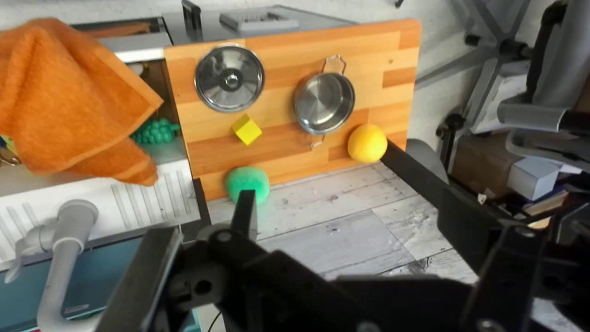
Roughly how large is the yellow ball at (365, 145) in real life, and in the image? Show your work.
Real size ≈ 6.8 cm
Endpoints: (356, 160), (378, 127)
Size in pixels = √((378 − 356)² + (160 − 127)²) = 40 px
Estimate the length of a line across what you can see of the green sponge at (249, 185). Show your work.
Real size ≈ 6.8 cm
Endpoints: (226, 185), (269, 185)
Size in pixels = 269 − 226 = 43 px
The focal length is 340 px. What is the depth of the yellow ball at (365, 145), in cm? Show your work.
Distance from the camera = focal length × real size ÷ size in pixels = 340 × 6.8 ÷ 40 = 57.8 cm
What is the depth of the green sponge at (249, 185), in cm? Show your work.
Distance from the camera = focal length × real size ÷ size in pixels = 340 × 6.8 ÷ 43 = 53.8 cm
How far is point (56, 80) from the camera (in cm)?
40.4
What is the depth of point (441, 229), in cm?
16.1
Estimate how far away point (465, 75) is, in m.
1.412
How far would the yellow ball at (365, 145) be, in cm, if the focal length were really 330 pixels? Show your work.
Distance from the camera = focal length × real size ÷ size in pixels = 330 × 6.8 ÷ 40 = 56.1 cm
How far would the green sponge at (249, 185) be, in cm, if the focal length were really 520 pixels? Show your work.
Distance from the camera = focal length × real size ÷ size in pixels = 520 × 6.8 ÷ 43 = 82.2 cm
